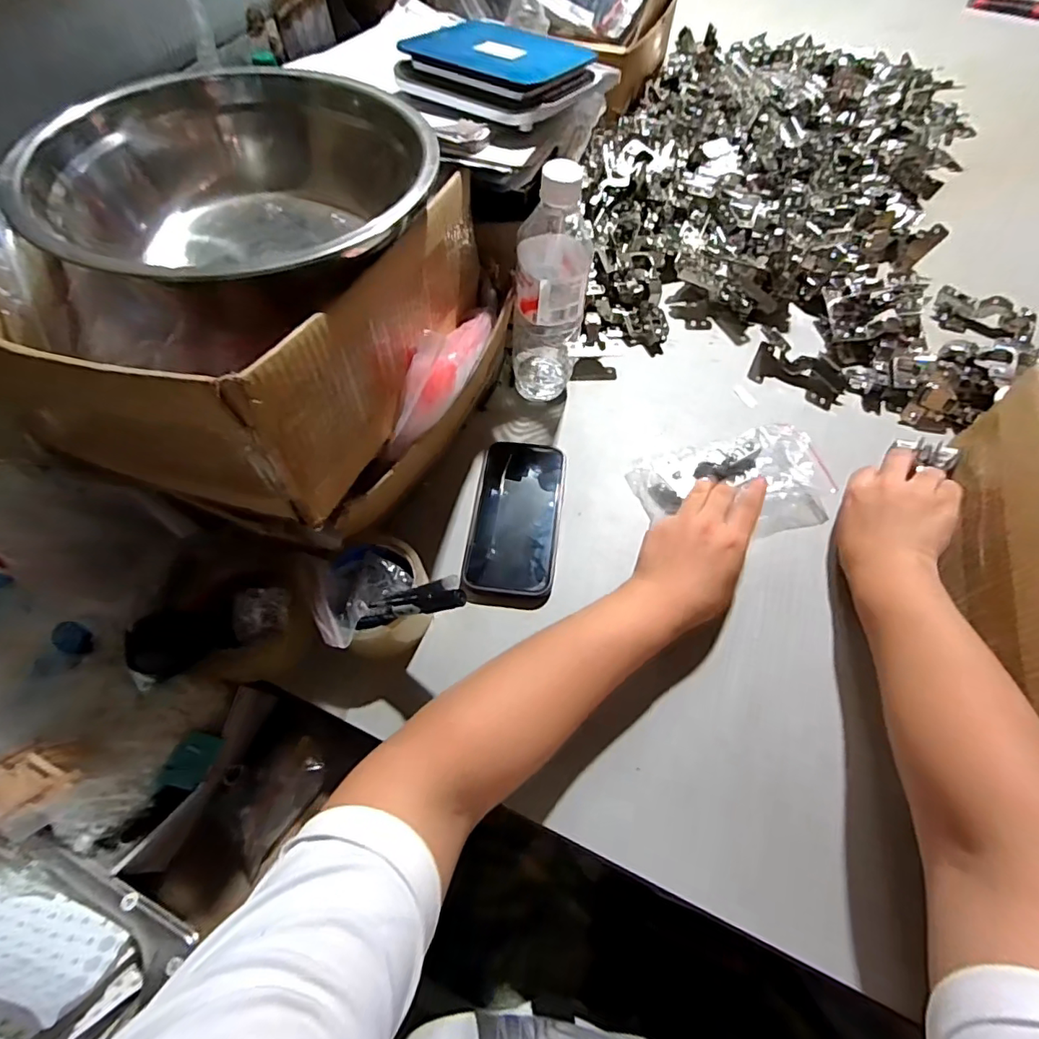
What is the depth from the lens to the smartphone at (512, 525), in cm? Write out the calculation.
Edge pixels: (522, 443), (500, 603)
Physical span across the line of sight ≈ 15.5 cm
Span in the image = sqrt((522 - 500)^2 + (603 - 443)^2) = 162 px
Focal length ≈ 540 px
Distance from the camera = focal length * physical span / span in the image = 540 * 15.5 / 162 = 51.7 cm
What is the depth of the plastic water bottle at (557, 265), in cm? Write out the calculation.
Edge pixels: (560, 158), (545, 402)
Physical span across the line of sight ≈ 23.3 cm
Span in the image = sqrt((560 - 545)^2 + (402 - 158)^2) = 244 px
Distance from the camera = focal length * physical span / span in the image = 540 * 23.3 / 244 = 51.6 cm
